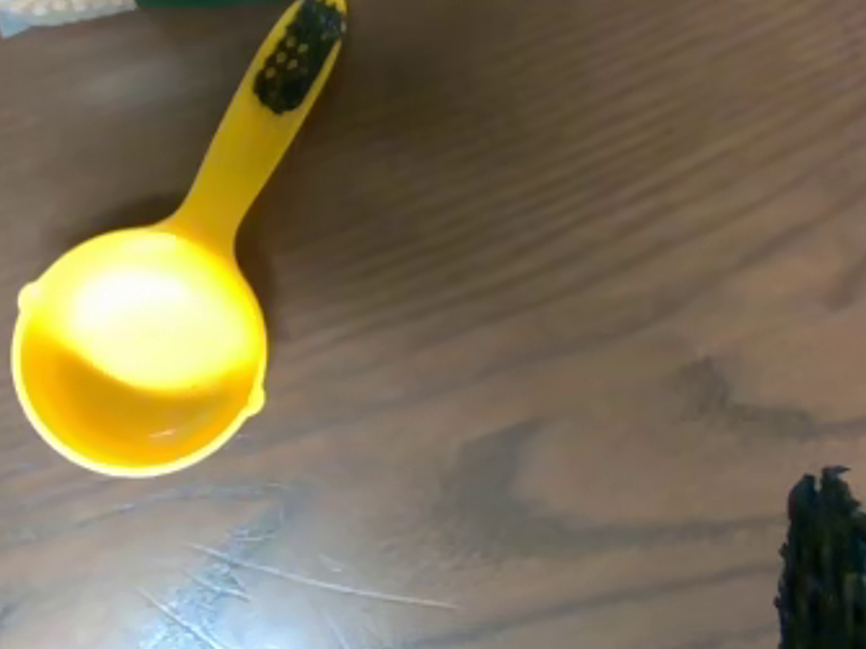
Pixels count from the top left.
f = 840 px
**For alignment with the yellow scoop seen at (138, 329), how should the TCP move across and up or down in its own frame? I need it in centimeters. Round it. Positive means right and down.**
[-5, 3]

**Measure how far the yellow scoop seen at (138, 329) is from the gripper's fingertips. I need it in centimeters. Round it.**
14

